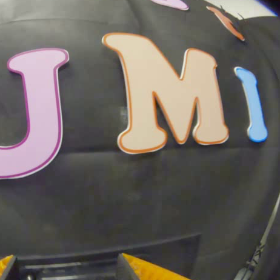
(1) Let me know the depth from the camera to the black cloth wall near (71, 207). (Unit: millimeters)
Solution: 362 mm
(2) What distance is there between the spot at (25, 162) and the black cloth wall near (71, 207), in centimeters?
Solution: 14.1 cm
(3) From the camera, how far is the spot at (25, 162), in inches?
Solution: 12.9 in
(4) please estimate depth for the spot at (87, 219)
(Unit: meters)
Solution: 0.374 m
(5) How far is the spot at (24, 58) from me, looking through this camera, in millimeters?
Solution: 331 mm
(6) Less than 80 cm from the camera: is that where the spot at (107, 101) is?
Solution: yep
